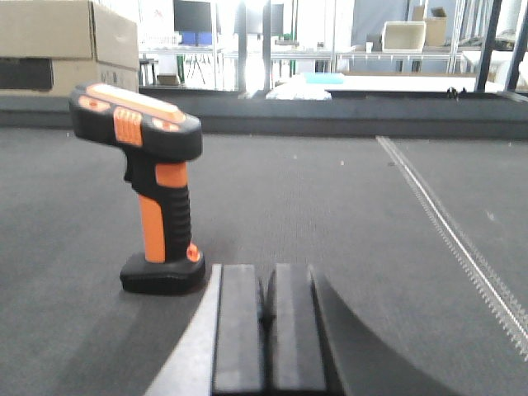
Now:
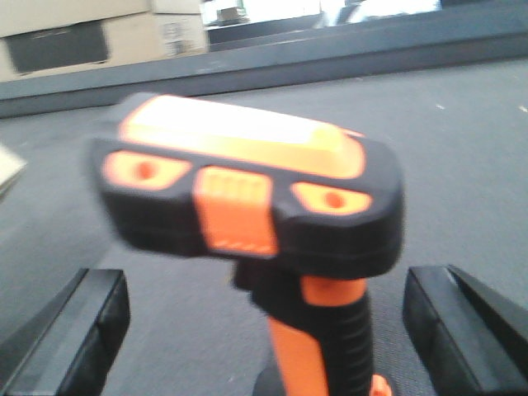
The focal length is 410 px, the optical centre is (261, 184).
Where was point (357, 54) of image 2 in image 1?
[250, 117]
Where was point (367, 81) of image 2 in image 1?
[254, 136]
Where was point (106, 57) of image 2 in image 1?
[48, 88]
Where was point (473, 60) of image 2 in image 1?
[328, 134]
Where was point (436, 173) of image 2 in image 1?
[275, 189]
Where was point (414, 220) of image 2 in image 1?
[251, 208]
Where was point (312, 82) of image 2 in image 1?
[215, 132]
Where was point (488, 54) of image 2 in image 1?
[338, 131]
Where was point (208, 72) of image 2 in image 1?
hidden
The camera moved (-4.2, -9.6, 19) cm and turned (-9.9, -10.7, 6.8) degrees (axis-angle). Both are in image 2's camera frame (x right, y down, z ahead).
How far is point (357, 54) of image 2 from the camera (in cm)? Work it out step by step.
Match in image 1: (250, 117)
Lens distortion: small
With the camera's turn undone = (250, 117) rotated by (9.9, 10.7, -6.8) degrees = (316, 37)
Disparity in x = 316 − 357 = -41 px
Pixels from centre = 316 − 261 = 55 px
Depth = (focal length × move right − pixels from centre × move ahead) ÷ disparity = (410 × (-4.2) − 55 × 19) ÷ (-41) = (-1722 − 1045) ÷ (-41) = -2767 ÷ (-41) = 67.5 cm
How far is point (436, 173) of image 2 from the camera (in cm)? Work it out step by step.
Match in image 1: (275, 189)
Lens distortion: small
With the camera's turn undone = (275, 189) rotated by (9.9, 10.7, -6.8) degrees = (350, 110)
Disparity in x = 350 − 436 = -86 px
Pixels from centre = 350 − 261 = 89 px
Depth = (focal length × move right − pixels from centre × move ahead) ÷ disparity = (410 × (-4.2) − 89 × 19) ÷ (-86) = (-1722 − 1691) ÷ (-86) = -3413 ÷ (-86) = 39.7 cm
